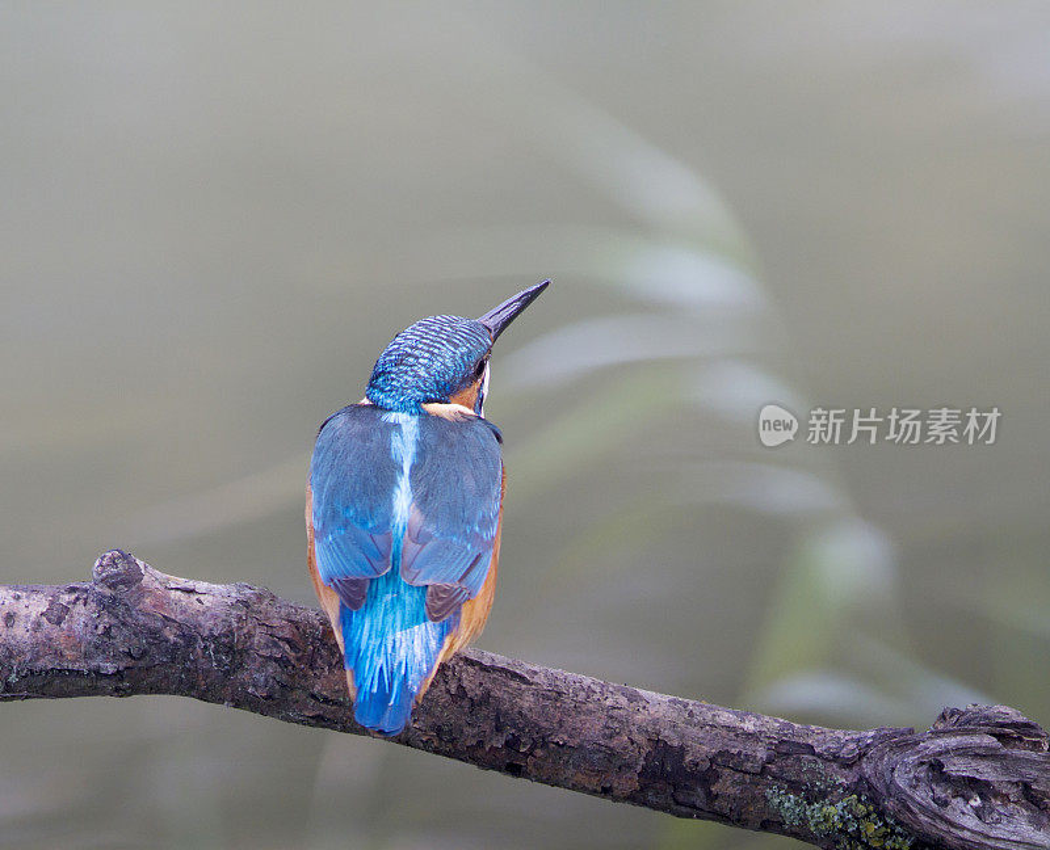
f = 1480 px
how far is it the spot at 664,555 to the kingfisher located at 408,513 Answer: 17.5 centimeters.
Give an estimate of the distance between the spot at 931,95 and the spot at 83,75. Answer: 30.6 centimeters.
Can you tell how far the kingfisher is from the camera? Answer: 40.2 centimeters.
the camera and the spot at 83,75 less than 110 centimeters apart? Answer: Yes.
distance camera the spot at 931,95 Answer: 54.7 centimeters.
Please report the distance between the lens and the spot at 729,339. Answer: 55.4 centimeters.
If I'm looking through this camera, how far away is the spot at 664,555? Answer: 55.3 centimeters.
